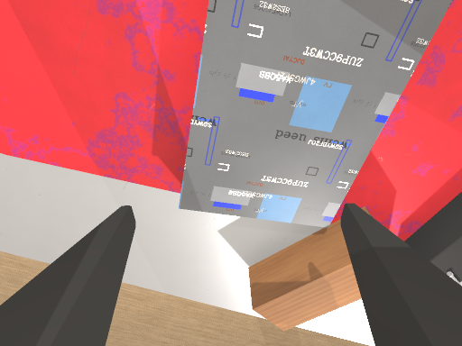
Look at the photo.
**distance from fingertips to the book seen at <296, 101>? Answer in mm. Answer in JSON.**
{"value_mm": 113}

**In the left-right direction, how far is the block seen at <305, 279> from the fingers? Answer in mm. Answer in JSON. Use signs: + is right.**
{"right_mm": 60}

**I want to know the distance between the gripper fingertips and point <252, 135>. Answer in mm. Answer in JSON.**
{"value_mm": 110}

